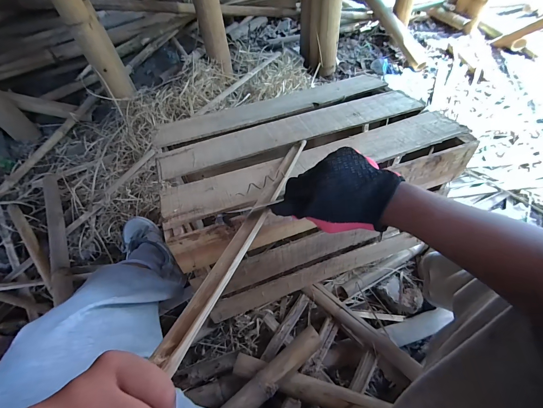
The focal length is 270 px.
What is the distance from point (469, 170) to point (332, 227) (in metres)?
0.916

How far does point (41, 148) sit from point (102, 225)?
1.759 feet

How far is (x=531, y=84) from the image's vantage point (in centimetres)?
132.1

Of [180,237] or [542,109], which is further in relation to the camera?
[542,109]

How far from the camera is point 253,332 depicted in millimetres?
665

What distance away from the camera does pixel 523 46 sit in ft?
4.818

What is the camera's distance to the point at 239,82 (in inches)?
45.54

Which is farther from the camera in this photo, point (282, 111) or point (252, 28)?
point (252, 28)

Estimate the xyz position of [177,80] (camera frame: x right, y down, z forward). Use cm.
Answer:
(-37.4, -49.3, 107.3)

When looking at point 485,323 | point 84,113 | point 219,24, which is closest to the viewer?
point 485,323

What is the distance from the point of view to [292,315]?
0.658 m

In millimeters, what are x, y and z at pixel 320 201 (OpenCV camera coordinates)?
(56, -3, 305)

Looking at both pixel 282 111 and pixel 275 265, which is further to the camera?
pixel 282 111

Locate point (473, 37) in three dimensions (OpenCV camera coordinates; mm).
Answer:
(1174, -967, 1562)

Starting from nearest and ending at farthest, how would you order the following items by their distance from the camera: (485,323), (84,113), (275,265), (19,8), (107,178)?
(485,323), (275,265), (107,178), (84,113), (19,8)

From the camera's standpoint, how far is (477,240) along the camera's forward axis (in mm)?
280

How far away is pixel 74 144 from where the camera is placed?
1.147 m

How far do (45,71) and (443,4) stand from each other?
2.264 m

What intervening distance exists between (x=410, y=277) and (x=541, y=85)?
134.3 cm

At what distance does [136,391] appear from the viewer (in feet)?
0.461

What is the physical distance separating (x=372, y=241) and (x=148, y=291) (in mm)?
494

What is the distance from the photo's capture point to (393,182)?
0.992 ft
